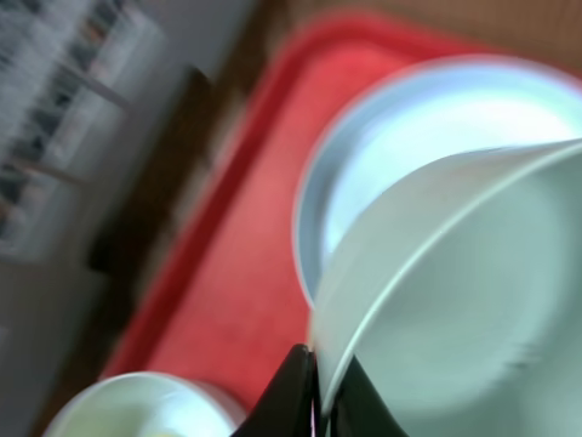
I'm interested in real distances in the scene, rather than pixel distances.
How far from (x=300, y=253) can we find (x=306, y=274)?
0.01 metres

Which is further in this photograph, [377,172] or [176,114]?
[176,114]

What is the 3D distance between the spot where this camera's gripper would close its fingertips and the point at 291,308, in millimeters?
141

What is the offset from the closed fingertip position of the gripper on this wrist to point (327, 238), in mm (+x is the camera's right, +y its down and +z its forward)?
(15, -23, 135)

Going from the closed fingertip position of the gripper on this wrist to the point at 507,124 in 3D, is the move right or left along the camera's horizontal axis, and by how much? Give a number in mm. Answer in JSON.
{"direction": "right", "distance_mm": 115}

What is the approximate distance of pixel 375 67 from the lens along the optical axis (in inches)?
9.85

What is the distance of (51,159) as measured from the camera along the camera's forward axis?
21.8 centimetres

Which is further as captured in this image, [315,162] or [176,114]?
[176,114]

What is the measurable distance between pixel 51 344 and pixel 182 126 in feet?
0.54

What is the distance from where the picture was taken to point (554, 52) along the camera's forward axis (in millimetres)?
225

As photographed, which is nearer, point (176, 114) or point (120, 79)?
point (120, 79)

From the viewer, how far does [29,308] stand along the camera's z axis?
0.774 ft

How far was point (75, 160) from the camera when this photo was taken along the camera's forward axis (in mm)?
227

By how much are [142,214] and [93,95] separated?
85 mm

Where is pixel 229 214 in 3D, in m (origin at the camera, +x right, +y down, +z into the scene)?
(-0.039, -0.003, 0.258)

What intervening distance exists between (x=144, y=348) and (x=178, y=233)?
74 mm

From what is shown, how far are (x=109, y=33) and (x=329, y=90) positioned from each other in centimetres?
12.9

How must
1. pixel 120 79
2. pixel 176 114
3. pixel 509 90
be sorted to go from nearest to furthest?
pixel 509 90 → pixel 120 79 → pixel 176 114

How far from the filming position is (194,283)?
0.26 metres

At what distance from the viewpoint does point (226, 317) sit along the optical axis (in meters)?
0.24

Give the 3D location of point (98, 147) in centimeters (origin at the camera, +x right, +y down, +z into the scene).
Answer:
(-10.9, -4.1, 23.3)

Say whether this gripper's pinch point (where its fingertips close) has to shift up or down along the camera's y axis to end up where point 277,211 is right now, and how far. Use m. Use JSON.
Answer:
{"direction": "up", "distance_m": 0.039}

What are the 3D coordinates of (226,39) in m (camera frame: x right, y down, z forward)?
(-0.045, -0.126, 0.279)

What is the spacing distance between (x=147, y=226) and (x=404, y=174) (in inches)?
6.81

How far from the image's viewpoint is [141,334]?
0.808ft

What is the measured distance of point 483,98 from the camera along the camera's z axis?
21.4cm

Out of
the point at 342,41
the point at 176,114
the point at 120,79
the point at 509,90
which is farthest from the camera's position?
the point at 176,114
